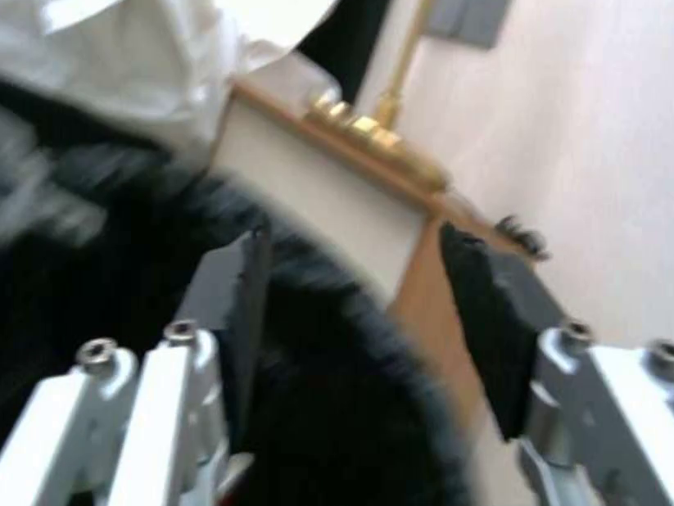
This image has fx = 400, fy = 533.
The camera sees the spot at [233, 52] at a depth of 66.8 cm.
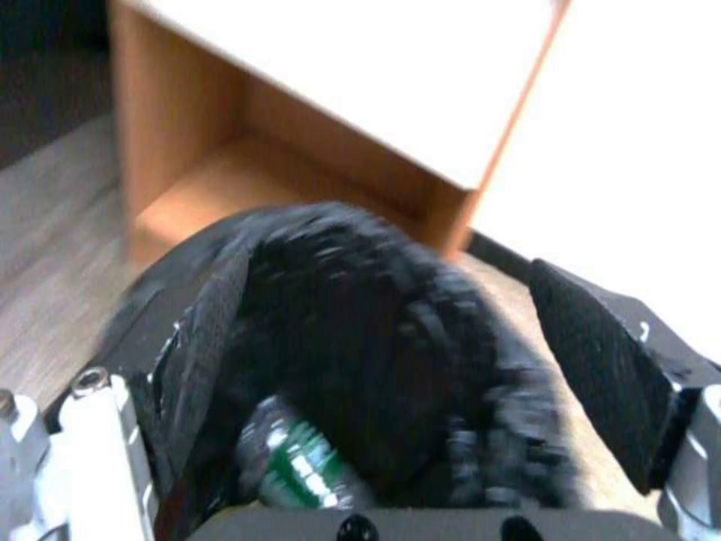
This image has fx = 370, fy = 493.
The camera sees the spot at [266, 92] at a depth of 68.2 cm.
